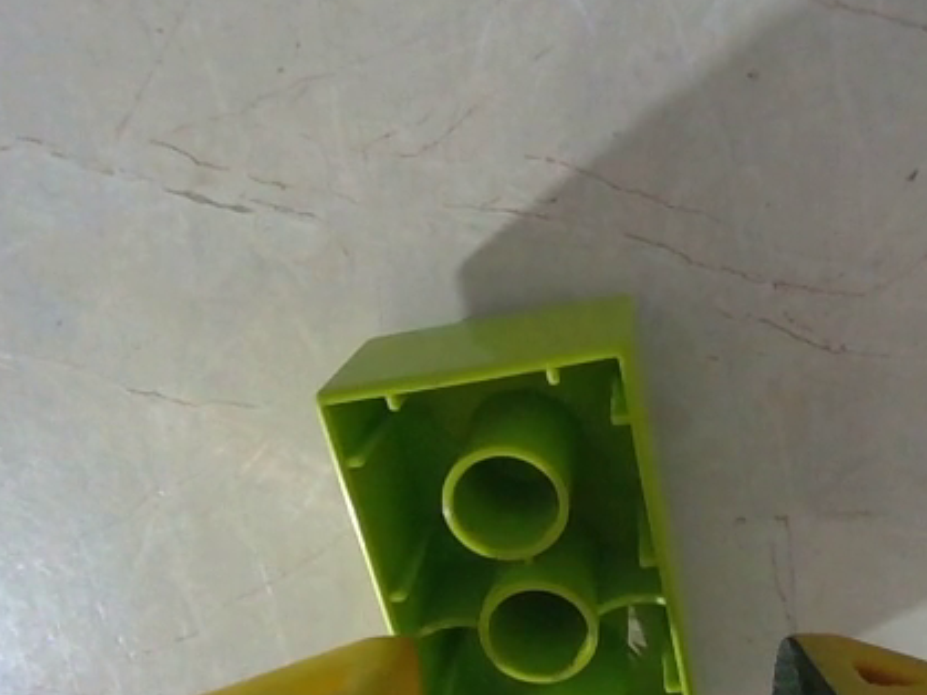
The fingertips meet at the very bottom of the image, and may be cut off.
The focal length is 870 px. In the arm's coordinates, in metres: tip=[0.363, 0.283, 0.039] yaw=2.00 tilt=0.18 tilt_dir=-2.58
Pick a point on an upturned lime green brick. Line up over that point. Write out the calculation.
Upturned lime green brick: pixel (518, 587)
Where the gripper would land: (599, 664)
Error right in the image ~ -0.008 m
Error up in the image ~ 0.011 m
Image right, in the arm's axes = (cos(yaw), sin(yaw)) = (cos(2.00), sin(2.00)) = (-0.416, 0.909)
Image up, in the arm's axes = (-sin(yaw), cos(yaw)) = (-0.909, -0.416)
Move = error right * image right + error up * image up = -0.008 * (-0.416, 0.909) + 0.011 * (-0.909, -0.416) = (-0.007, -0.012) m
Target = tip + move = (0.363, 0.283) + (-0.007, -0.012) = (0.356, 0.271) m
Distance to move = sqrt((-0.007)**2 + (-0.012)**2) = 0.014 m
Lined up before the move (within 0.02 m)? 0.014 < 0.02, so yes
